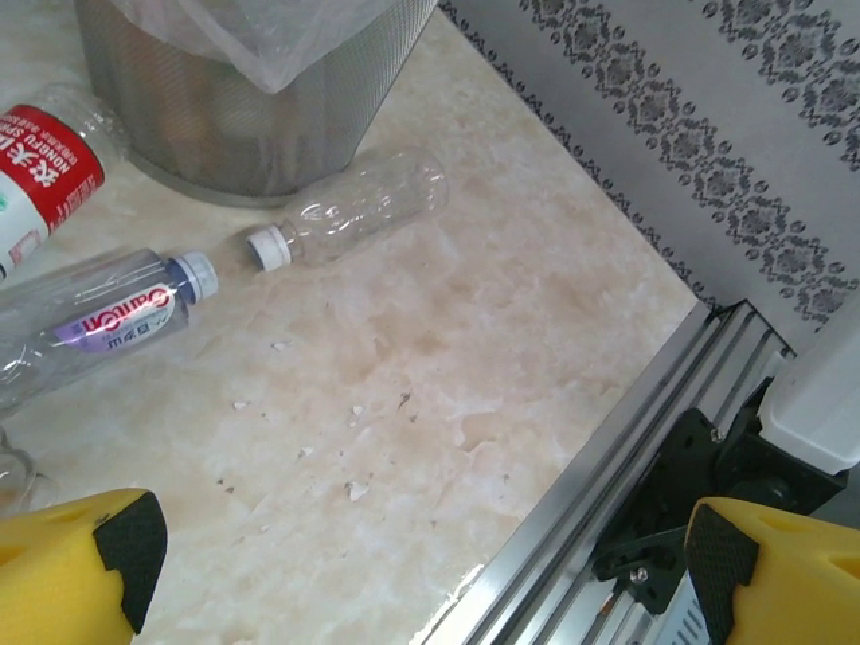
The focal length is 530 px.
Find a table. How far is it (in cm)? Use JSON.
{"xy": [445, 375], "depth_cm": 42.8}
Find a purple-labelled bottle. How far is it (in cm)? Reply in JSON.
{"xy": [109, 324], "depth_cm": 29.3}
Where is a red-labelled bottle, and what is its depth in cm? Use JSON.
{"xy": [46, 168], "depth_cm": 31.1}
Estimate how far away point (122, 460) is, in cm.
31.1
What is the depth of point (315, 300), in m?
0.41
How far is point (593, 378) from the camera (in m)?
0.49
